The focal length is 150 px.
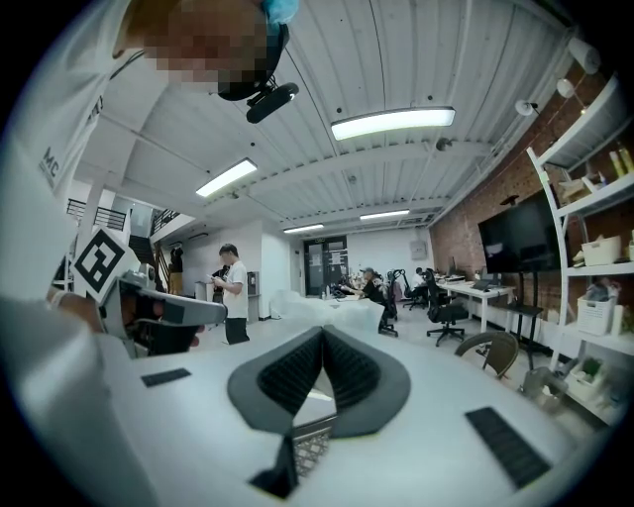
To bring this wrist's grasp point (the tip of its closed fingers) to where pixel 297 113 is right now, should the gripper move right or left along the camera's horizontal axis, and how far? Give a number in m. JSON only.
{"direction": "left", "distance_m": 0.276}

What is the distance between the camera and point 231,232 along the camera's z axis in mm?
4367

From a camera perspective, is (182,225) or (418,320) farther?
(182,225)

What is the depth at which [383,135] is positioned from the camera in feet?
5.575

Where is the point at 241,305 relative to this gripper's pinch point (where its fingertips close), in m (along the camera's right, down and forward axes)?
(-0.889, 0.532, 1.387)

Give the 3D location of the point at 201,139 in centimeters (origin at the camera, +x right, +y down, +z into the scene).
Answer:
(-159.8, -150.7, 137.9)

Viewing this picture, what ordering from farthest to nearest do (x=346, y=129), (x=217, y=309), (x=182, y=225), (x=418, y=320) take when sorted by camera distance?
(x=182, y=225) → (x=418, y=320) → (x=346, y=129) → (x=217, y=309)

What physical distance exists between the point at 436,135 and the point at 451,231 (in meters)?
2.774

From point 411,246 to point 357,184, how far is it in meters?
3.233

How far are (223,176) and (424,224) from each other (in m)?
5.733

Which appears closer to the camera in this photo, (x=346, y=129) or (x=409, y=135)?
(x=346, y=129)

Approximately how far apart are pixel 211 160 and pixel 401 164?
3.211 meters

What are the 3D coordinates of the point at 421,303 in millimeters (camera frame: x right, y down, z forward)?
(3049, 1565, 3999)

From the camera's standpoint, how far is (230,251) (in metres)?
1.576

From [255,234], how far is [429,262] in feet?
18.856

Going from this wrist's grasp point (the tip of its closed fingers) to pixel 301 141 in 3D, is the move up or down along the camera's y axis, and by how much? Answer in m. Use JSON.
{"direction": "up", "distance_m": 1.599}

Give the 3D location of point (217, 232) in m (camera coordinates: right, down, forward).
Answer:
(-3.625, -0.709, 4.560)

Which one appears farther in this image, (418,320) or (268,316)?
(268,316)

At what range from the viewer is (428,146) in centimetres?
167.9

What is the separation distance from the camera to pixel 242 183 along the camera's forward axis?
256.3 cm

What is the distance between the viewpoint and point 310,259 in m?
5.486

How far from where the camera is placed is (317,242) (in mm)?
5507

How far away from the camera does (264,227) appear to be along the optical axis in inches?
165.33

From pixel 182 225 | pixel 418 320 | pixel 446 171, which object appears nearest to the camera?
pixel 446 171

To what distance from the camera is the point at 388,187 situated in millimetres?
3110

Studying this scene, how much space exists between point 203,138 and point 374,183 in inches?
123.37

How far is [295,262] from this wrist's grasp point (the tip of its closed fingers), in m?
5.405
